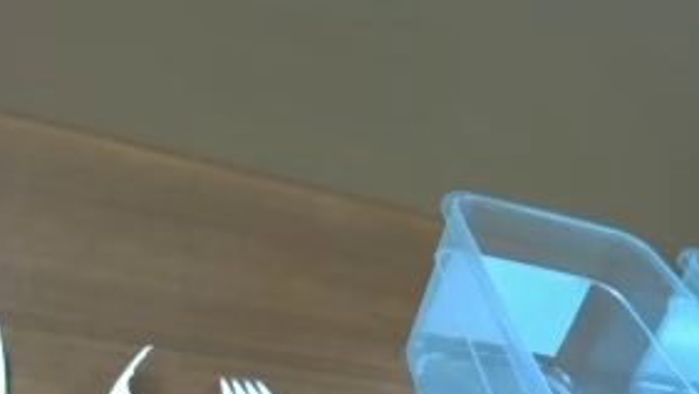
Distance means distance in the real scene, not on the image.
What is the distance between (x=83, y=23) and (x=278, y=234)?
0.20 metres

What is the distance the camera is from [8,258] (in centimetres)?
43.6

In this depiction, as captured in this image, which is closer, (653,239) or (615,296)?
(615,296)

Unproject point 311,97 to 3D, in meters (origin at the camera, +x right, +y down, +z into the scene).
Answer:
(-0.028, -0.072, 0.612)

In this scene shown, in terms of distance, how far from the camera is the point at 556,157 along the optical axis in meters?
0.65

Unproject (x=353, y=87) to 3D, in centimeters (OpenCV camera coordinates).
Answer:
(0.3, -8.0, 61.1)

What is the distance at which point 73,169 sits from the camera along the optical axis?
55.1cm

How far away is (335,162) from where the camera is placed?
0.64 meters

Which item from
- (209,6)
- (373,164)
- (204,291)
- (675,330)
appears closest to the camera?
(675,330)

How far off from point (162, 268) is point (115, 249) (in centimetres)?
3.1

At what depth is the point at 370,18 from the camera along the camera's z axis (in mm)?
590

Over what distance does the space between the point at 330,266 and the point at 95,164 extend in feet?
0.59

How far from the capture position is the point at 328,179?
64.3 cm

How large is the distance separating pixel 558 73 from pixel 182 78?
280 millimetres

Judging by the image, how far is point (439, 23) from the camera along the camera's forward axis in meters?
0.59

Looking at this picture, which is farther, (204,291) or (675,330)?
(204,291)

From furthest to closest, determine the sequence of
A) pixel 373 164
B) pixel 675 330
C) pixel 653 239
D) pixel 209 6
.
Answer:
pixel 653 239, pixel 373 164, pixel 209 6, pixel 675 330

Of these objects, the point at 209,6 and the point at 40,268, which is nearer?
the point at 40,268

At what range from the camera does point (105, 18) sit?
577 mm

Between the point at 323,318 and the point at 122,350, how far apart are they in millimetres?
126

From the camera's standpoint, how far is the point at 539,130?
636 mm

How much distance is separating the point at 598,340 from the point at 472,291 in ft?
0.49

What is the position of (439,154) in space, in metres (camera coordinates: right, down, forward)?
(0.071, -0.032, 0.639)
